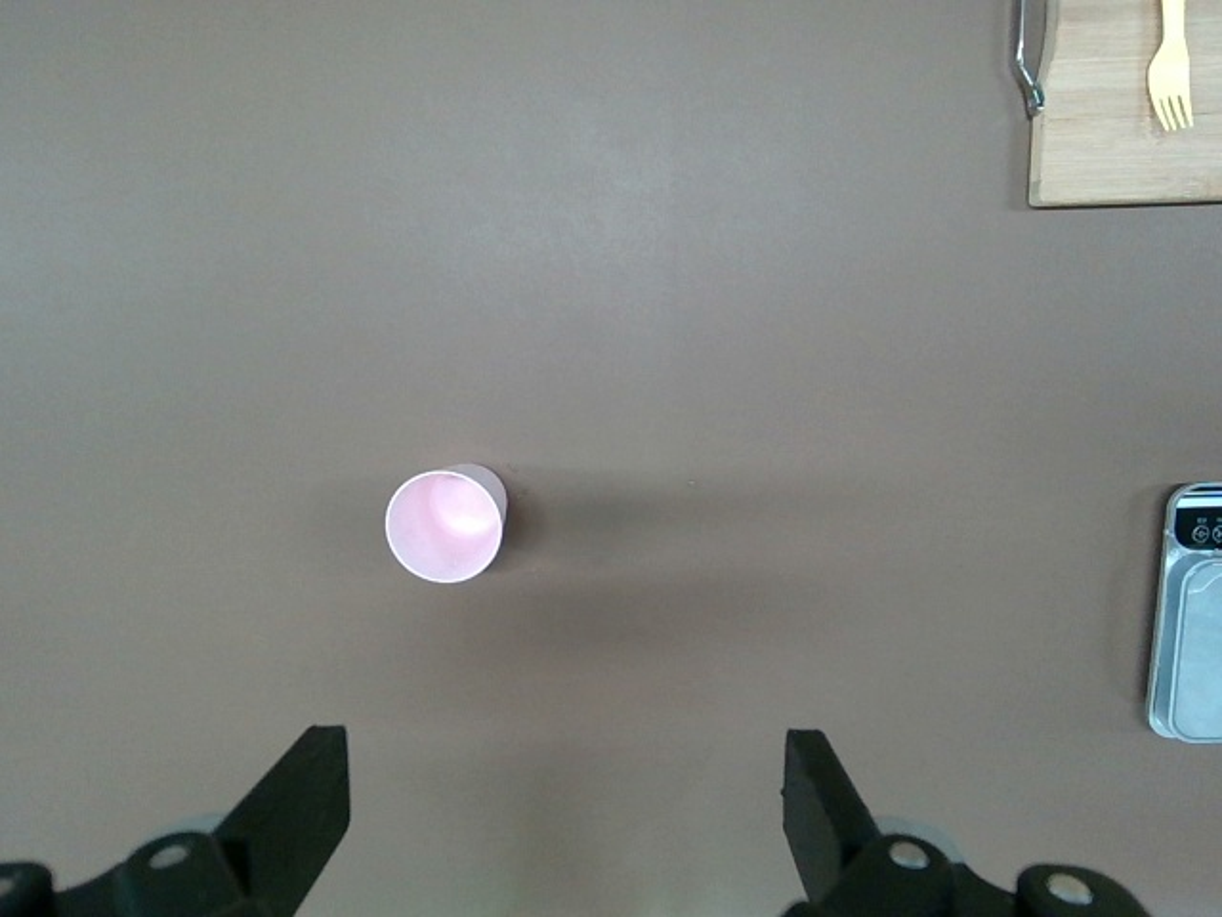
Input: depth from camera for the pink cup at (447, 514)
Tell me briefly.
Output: Close to 56.2 cm.
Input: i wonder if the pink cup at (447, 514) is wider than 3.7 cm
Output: Yes
